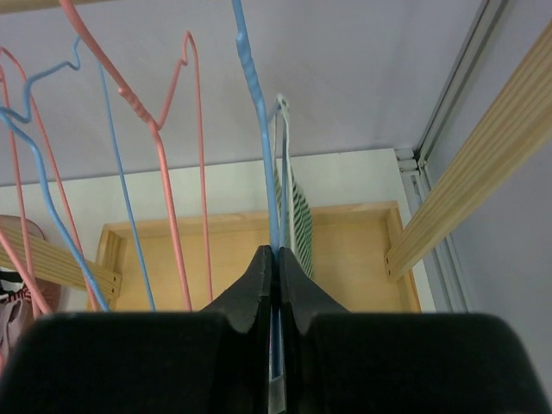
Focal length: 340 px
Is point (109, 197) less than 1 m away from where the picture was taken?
Yes

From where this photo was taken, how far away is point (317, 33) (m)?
About 0.489 m from the camera.

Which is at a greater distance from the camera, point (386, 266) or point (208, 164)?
Probably point (208, 164).

